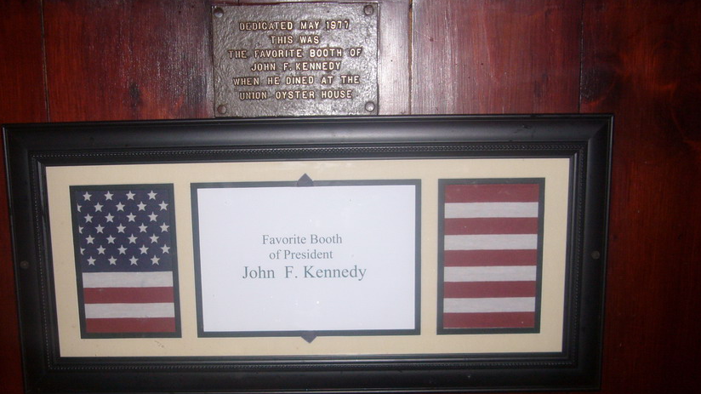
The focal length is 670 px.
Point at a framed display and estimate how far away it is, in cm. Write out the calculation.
Location: (312, 254)
Opposite edges: (16, 254), (604, 250)
Size in the image = sqrt((604 - 16)^2 + (254 - 250)^2) = 588 px
True size ≈ 65.3 cm
Depth = focal length * true size / size in the image = 670 * 65.3 / 588 = 74.4 cm
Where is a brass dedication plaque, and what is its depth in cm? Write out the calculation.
Location: (296, 60)
Opposite edges: (213, 62), (376, 56)
Size in the image = sqrt((376 - 213)^2 + (62 - 56)^2) = 163 px
True size ≈ 17.2 cm
Depth = focal length * true size / size in the image = 670 * 17.2 / 163 = 70.7 cm
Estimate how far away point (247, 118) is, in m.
0.72
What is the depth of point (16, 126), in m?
0.72
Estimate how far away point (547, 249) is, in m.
0.74
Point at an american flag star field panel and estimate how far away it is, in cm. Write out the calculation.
Location: (125, 260)
Opposite edges: (118, 185), (132, 335)
Size in the image = sqrt((132 - 118)^2 + (335 - 185)^2) = 151 px
True size ≈ 16.8 cm
Depth = focal length * true size / size in the image = 670 * 16.8 / 151 = 74.5 cm
